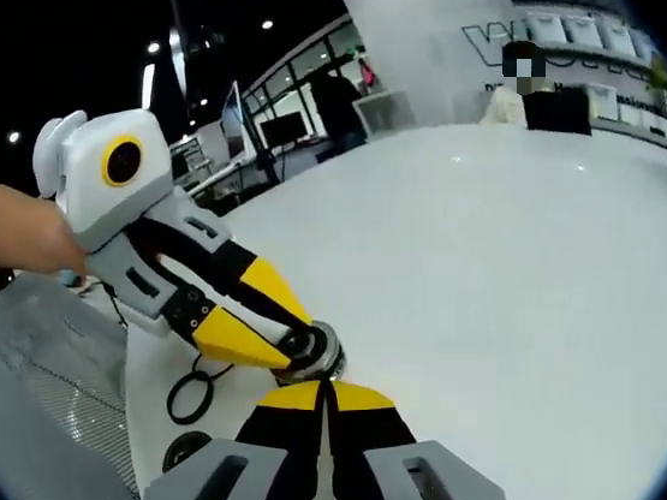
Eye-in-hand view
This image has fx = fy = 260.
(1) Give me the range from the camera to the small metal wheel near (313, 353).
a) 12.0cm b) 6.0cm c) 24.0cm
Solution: a
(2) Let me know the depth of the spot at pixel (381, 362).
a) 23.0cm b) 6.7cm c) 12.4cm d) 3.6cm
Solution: c
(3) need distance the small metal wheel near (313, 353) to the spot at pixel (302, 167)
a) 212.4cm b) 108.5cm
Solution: a
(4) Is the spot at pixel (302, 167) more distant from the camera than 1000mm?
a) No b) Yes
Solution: b
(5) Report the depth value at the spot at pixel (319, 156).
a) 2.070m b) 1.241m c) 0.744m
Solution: a
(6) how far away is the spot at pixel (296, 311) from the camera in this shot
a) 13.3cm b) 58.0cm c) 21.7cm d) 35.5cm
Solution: a
